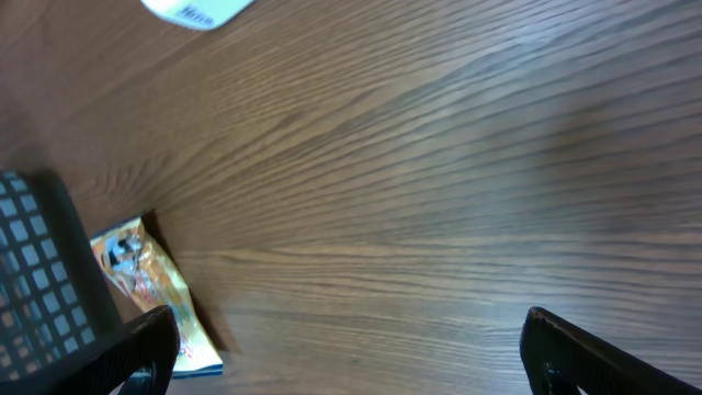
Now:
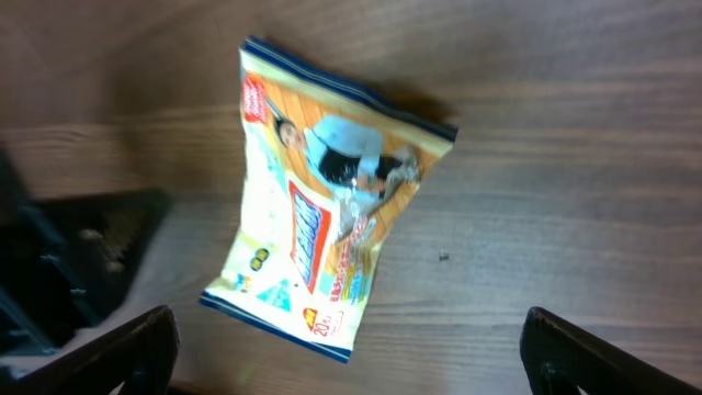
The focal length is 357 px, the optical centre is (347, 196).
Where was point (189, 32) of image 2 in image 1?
[193, 208]
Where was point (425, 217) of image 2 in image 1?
[337, 330]
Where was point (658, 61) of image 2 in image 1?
[437, 238]
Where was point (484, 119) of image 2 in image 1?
[354, 267]
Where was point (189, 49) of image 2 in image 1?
[193, 218]
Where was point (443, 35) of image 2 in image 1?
[320, 218]
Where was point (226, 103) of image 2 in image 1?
[215, 250]
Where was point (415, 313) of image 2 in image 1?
out of view
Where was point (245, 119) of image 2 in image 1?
hidden
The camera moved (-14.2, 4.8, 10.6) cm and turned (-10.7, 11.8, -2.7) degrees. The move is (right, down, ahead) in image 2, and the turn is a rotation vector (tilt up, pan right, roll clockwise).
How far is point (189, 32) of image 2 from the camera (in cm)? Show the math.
In image 1: (193, 208)
Lens distortion: small
Without the rotation = (193, 208) rotated by (10.7, -11.8, 2.7) degrees = (94, 128)
Disparity in y = 128 - 32 = 96 px
Pixels from centre = 128 - 196 = -68 px
Depth = (focal length × move down - pixels from centre × move ahead) / disparity = (357 × 4.8 - (-68) × 10.6) / 96 = (1713.6 - (-720.8)) / 96 = 2434.4 / 96 = 25.4 cm
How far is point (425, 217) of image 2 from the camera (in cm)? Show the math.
In image 1: (337, 330)
Lens distortion: small
Without the rotation = (337, 330) rotated by (10.7, -11.8, 2.7) degrees = (259, 258)
Disparity in x = 259 - 425 = -166 px
Pixels from centre = 259 - 347 = -88 px
Depth = (focal length × move right - pixels from centre × move ahead) / disparity = (357 × (-14.2) - (-88) × 10.6) / (-166) = (-5069.4 - (-932.8)) / (-166) = -4136.6 / (-166) = 24.9 cm
